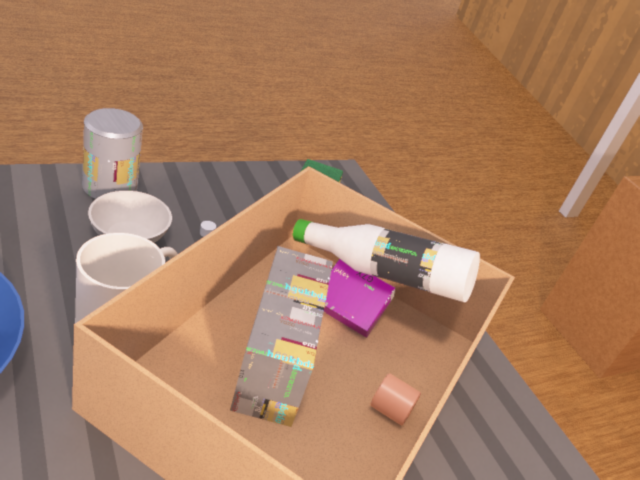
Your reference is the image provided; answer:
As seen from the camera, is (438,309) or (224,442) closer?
(224,442)

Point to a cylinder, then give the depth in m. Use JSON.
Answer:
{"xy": [395, 399], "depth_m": 0.686}

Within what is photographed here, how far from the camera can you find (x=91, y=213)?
806mm

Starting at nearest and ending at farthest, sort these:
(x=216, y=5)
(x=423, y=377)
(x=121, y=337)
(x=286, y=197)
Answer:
1. (x=121, y=337)
2. (x=423, y=377)
3. (x=286, y=197)
4. (x=216, y=5)

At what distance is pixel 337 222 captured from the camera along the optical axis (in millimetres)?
868

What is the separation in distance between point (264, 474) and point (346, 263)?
0.34 metres

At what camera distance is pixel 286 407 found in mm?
650

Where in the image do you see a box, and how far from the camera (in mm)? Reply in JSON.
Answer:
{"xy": [356, 298], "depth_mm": 792}

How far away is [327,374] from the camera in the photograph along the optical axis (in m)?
0.74

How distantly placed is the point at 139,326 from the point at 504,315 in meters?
2.00

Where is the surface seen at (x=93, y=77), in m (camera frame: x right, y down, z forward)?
(-1.090, -0.782, 3.086)

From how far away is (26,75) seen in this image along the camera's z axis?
2.95 meters

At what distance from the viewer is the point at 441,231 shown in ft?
9.14

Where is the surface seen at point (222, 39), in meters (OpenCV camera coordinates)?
(-0.583, -1.198, 3.833)

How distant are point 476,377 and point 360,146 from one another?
8.193 ft

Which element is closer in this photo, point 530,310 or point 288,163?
point 288,163

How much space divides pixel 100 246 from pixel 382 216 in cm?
34.8

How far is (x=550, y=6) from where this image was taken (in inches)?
168.48

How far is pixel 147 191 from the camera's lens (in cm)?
92.7
